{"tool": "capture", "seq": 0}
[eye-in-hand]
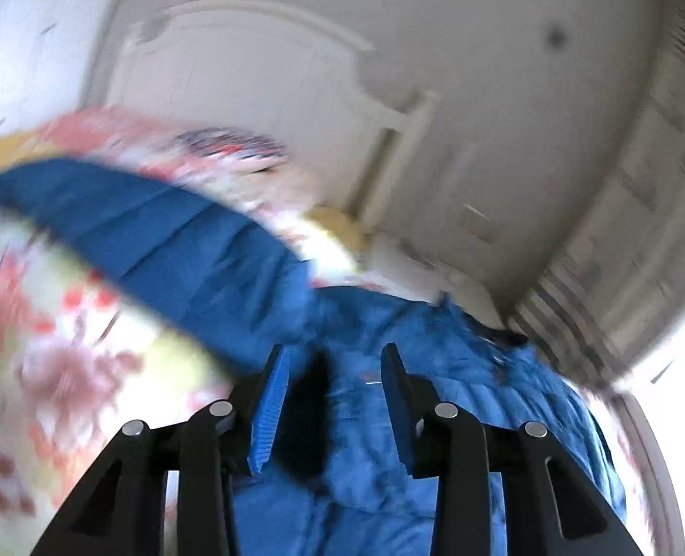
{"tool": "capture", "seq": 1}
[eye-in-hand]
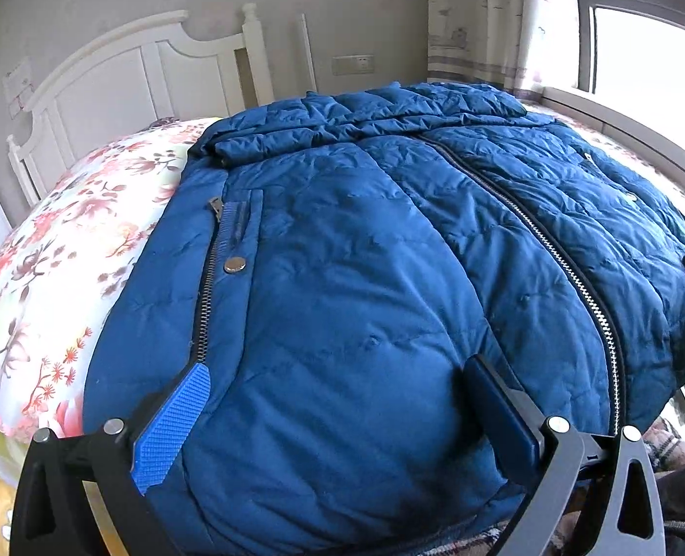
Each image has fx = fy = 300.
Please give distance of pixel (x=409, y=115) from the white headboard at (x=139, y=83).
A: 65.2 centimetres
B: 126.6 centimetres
B: 126.6 centimetres

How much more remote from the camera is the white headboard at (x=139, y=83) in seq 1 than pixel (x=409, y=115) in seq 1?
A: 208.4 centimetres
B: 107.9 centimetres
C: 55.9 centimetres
C: 55.9 centimetres

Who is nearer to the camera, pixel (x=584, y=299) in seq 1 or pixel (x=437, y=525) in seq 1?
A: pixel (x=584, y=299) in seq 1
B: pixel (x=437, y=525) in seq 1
B: pixel (x=437, y=525) in seq 1

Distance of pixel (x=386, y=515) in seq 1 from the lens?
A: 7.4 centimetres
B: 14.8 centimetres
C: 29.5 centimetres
A: 7.4 centimetres

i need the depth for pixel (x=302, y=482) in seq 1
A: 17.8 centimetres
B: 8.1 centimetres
B: 8.1 centimetres

